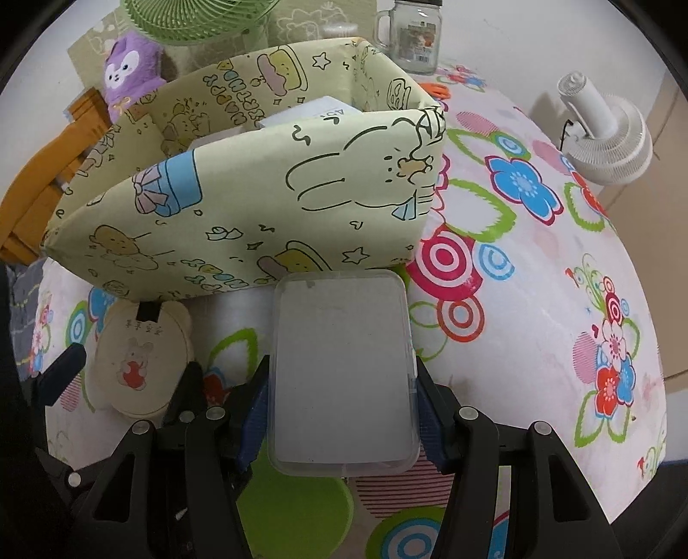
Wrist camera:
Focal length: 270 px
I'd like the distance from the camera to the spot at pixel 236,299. 15.4 centimeters
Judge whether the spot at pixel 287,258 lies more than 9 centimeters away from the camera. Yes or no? Yes
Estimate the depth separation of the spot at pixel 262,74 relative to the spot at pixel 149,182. 7.8 centimeters
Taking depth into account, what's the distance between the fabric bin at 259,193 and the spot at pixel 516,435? 11.7 centimeters
